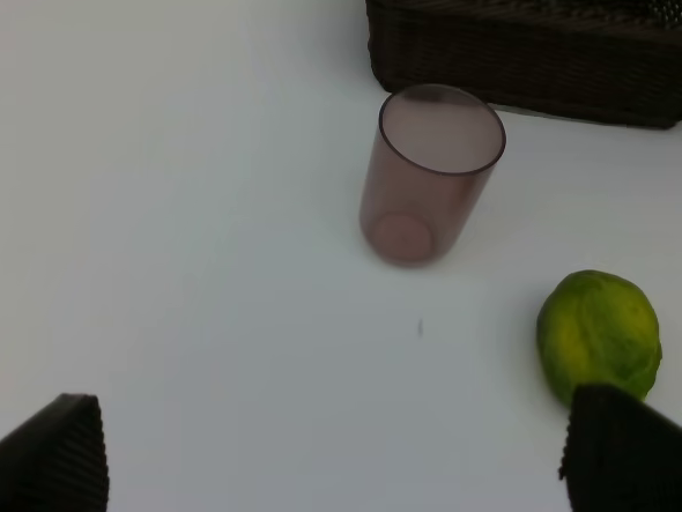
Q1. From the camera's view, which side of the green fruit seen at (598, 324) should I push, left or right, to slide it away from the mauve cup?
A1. left

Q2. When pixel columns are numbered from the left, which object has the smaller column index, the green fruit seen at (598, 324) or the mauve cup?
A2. the mauve cup

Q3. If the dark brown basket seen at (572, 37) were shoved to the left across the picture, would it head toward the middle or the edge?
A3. the middle

